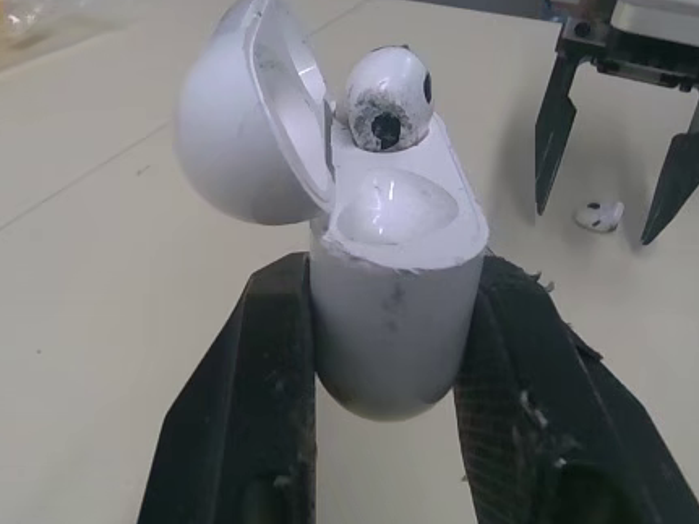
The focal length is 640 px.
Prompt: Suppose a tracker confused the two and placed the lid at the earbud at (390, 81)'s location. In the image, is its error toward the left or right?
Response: right

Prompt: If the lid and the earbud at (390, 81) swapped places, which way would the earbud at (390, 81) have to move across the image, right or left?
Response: left

